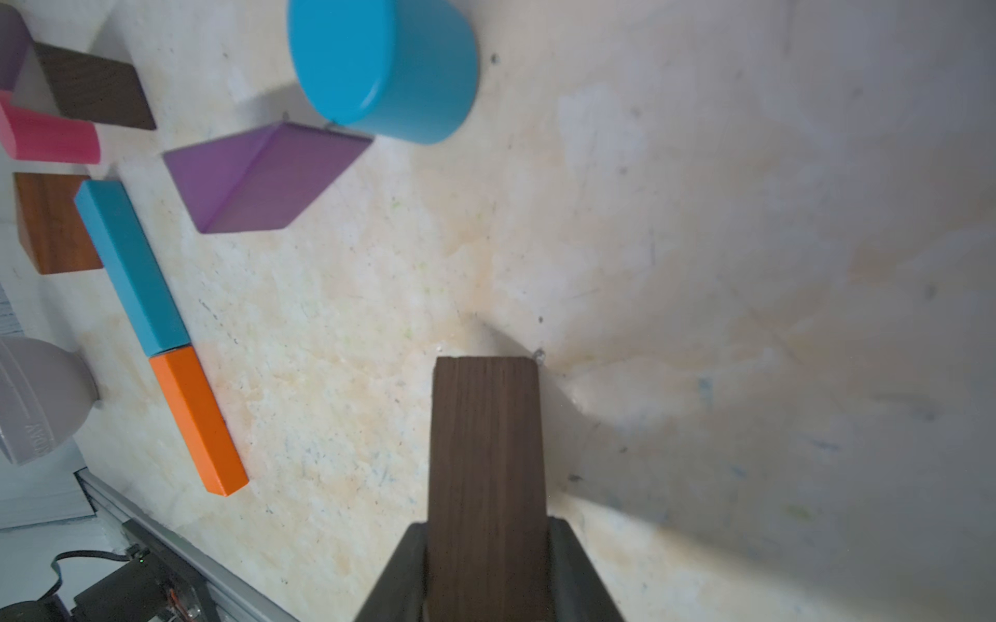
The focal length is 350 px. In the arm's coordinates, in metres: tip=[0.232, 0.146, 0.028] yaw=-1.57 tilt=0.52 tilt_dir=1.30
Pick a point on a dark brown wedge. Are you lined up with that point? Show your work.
Dark brown wedge: at (484, 440)
Where the gripper would land: (493, 529)
Offset right in the image ≈ -0.002 m
Offset up in the image ≈ 0.027 m
Image right, in the arm's axes = (cos(yaw), sin(yaw)) = (cos(-1.57), sin(-1.57)) = (0.001, -1.000)
Image up, in the arm's axes = (-sin(yaw), cos(yaw)) = (1.000, 0.001)
Move = offset right * image right + offset up * image up = -0.002 * (0.001, -1.000) + 0.027 * (1.000, 0.001) = (0.027, 0.002) m
Goal = tip + move = (0.232, 0.146) + (0.027, 0.002) = (0.259, 0.148) m
Distance to move = sqrt(0.027^2 + 0.002^2) = 0.027 m
Lined up (within 0.02 m)? 0.027 >= 0.02, so no
